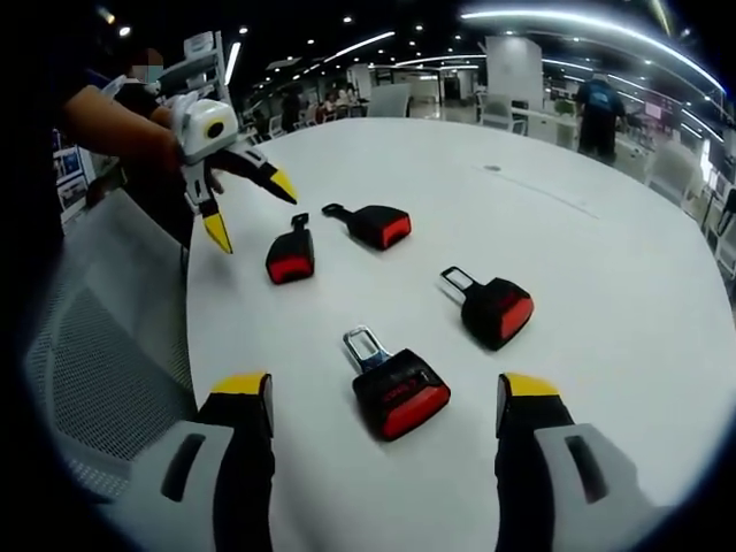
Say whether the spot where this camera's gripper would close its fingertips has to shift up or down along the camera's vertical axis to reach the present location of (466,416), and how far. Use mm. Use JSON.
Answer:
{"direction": "down", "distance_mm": 32}

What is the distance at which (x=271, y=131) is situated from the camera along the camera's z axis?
13.136 feet

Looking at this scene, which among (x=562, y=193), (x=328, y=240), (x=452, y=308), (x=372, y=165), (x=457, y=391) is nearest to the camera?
(x=457, y=391)

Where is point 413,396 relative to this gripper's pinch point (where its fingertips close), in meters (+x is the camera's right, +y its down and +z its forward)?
(0.018, 0.009, 0.001)

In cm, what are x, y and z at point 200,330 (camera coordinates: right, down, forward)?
(-19.2, 6.3, 21.2)

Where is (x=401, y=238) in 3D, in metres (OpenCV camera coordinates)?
(0.032, -0.042, 0.290)

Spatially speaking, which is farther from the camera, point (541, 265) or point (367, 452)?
point (541, 265)

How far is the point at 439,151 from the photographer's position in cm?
60.1

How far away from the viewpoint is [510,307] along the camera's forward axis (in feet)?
0.527

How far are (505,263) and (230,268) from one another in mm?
344

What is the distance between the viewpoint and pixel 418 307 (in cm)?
20.9

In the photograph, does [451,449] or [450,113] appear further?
[450,113]

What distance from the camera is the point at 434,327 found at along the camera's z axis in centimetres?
19.1

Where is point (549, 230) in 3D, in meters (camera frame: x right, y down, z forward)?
(0.242, -0.060, 0.275)

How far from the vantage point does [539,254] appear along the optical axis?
23.9 centimetres

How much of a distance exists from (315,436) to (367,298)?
0.129 metres

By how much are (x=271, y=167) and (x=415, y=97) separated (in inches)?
242.74

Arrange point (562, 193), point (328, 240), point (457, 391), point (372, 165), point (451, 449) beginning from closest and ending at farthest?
point (451, 449) < point (457, 391) < point (328, 240) < point (562, 193) < point (372, 165)

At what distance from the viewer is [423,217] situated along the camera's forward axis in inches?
12.84

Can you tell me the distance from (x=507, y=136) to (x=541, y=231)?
82.1 cm

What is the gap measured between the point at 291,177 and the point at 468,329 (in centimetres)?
57.1

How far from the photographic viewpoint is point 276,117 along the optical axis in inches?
156.60

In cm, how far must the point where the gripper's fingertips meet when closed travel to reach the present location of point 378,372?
1.8

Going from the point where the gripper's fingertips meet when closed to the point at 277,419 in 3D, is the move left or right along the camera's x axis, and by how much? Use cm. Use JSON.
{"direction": "left", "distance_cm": 7.4}

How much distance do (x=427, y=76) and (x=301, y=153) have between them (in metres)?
5.751

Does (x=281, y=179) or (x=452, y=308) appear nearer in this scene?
(x=452, y=308)

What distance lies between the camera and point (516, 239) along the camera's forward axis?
10.48 inches
